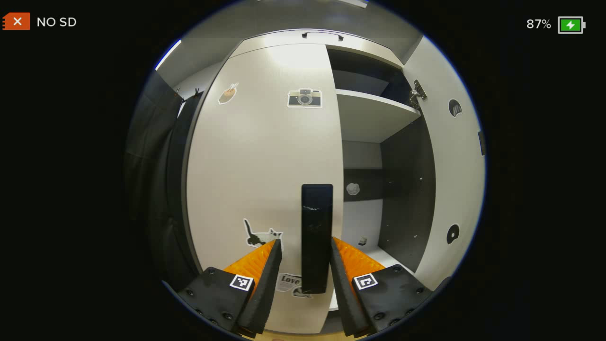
What's the depth to the black handle at <316, 237>? Answer in meters. Return JSON.

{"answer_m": 0.128}

depth check: the spot at pixel <353, 222> vs the spot at pixel <269, 260>, which is farther
Return JSON.

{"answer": "spot at pixel <353, 222>"}

From this vantage point, how far off is the spot at pixel <377, 177>? Answer in meters. Return JSON.

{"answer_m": 0.430}

nearer the camera? the spot at pixel <410, 198> or the spot at pixel <306, 98>
Return JSON.

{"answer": "spot at pixel <306, 98>"}

What distance separates the spot at pixel <231, 253> from the camera? Answer in meters. Return JSON.

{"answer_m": 0.159}

How far off is the spot at pixel <377, 177> from the black handle at <316, 237>? Answer in meters. Return JSON.

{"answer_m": 0.375}

Estimate the camera's range to the spot at pixel <360, 71>. Answer in meters. Return JSON.

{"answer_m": 0.296}

